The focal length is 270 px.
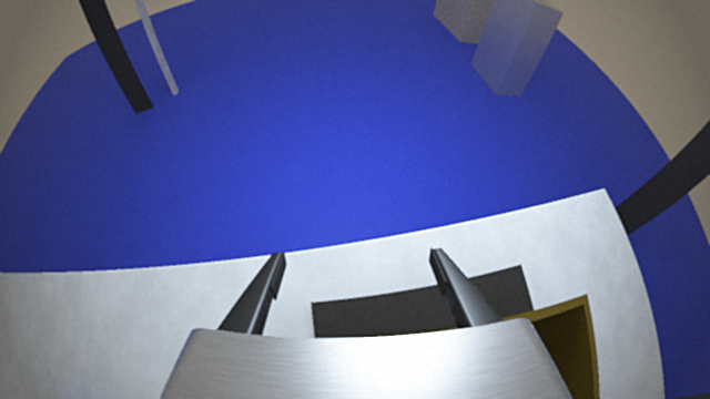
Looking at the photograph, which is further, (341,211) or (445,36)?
(445,36)

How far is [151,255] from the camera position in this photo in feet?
3.37

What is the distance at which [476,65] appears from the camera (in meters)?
1.91

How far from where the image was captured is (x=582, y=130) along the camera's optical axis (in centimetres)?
173.3

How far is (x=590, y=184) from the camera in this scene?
4.672 ft

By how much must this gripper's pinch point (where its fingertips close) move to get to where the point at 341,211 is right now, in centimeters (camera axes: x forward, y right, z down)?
(104.7, -6.4, 1.6)

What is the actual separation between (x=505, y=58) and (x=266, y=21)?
2200mm

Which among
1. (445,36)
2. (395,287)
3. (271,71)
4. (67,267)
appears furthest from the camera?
(445,36)

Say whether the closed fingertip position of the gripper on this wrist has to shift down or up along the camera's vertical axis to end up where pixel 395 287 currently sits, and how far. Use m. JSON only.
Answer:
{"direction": "down", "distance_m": 0.045}

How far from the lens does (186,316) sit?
0.21m

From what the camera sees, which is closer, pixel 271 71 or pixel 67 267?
pixel 67 267

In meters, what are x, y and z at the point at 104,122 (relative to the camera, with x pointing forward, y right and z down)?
(1.472, -2.013, -0.621)

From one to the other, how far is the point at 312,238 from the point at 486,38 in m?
1.93

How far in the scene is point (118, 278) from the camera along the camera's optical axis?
8.51 inches

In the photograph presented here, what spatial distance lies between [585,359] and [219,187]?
1410mm

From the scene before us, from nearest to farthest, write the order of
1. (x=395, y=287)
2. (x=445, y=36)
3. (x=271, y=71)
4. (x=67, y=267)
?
(x=395, y=287) → (x=67, y=267) → (x=271, y=71) → (x=445, y=36)

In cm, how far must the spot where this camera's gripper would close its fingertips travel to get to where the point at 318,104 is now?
154.0

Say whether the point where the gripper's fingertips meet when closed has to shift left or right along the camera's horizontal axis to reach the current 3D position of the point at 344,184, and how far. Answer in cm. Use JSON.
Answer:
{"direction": "left", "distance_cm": 5.2}

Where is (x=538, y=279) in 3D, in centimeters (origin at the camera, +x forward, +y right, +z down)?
(24.8, 20.6, 9.0)

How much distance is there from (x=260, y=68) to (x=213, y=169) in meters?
0.94

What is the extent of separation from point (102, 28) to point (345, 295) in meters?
1.97

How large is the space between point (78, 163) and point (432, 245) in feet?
7.82

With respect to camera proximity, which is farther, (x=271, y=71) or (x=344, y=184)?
(x=271, y=71)

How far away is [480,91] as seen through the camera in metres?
1.78

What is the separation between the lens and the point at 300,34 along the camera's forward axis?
6.730ft

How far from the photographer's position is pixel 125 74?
1220mm

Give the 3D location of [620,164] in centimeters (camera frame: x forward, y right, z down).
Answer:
(159.0, 236.9, -31.2)
